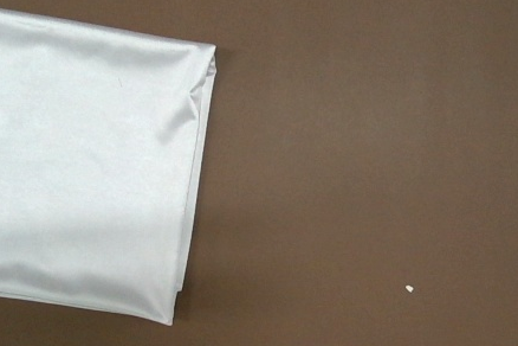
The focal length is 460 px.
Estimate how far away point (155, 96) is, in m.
0.564
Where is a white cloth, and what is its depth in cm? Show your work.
Pixel: (52, 133)
Edges: (16, 297), (59, 20)
Span in the image = √((59 − 16)² + (297 − 20)²) = 280 px
Physical span ≈ 34.9 cm
Distance from the camera = focal length × physical span ÷ span in the image = 460 × 34.9 ÷ 280 = 57.3 cm
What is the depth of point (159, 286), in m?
0.579
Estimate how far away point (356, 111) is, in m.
0.580
